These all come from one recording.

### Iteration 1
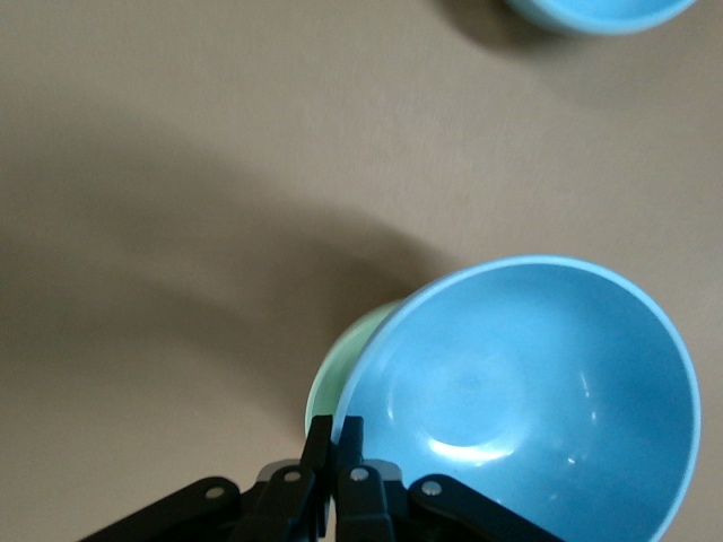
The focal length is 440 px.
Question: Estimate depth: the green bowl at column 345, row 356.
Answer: 9.4 inches

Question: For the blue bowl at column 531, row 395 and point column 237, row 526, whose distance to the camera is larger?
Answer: the blue bowl at column 531, row 395

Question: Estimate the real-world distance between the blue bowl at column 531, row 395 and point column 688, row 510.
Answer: 12.0 inches

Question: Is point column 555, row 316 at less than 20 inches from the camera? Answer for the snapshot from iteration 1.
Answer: yep


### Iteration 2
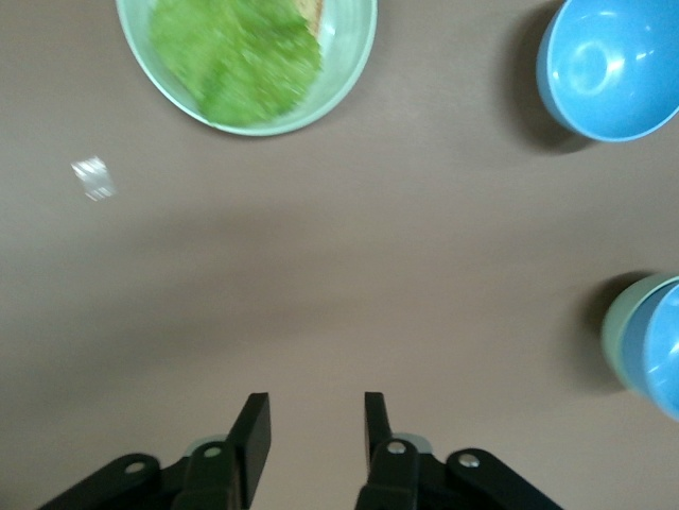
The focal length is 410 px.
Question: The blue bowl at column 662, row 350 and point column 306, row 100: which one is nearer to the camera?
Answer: point column 306, row 100

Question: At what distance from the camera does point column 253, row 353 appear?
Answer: 16.3 inches

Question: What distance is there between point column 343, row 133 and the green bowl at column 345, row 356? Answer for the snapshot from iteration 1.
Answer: 4.9 inches

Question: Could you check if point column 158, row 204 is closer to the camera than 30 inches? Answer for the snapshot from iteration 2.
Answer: yep

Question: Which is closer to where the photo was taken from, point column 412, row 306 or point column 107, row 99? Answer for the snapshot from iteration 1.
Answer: point column 412, row 306

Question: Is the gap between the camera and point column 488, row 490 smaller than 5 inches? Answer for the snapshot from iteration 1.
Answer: nope

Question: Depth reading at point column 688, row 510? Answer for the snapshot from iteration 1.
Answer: 14.2 inches

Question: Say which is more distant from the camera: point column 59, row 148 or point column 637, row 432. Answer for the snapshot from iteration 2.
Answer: point column 637, row 432

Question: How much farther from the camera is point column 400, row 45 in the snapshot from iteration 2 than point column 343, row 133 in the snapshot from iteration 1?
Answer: 4.4 inches

